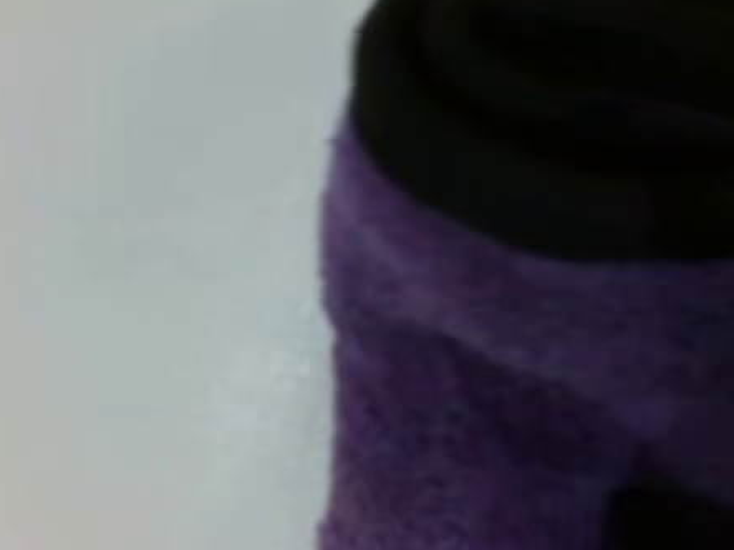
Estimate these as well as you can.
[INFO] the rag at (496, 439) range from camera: 116 mm
